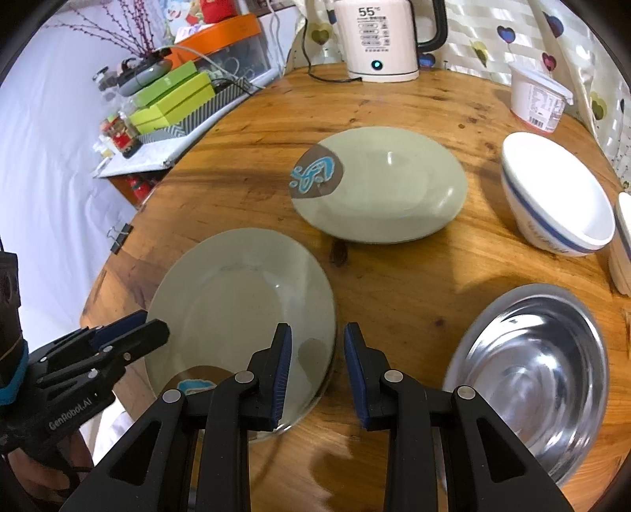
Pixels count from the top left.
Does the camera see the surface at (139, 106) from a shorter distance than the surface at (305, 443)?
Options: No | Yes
No

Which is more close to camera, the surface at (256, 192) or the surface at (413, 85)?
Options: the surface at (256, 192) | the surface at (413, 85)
the surface at (256, 192)

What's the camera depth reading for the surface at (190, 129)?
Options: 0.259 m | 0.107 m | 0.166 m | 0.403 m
0.403 m

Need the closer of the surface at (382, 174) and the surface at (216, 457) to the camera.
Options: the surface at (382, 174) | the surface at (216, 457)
the surface at (216, 457)

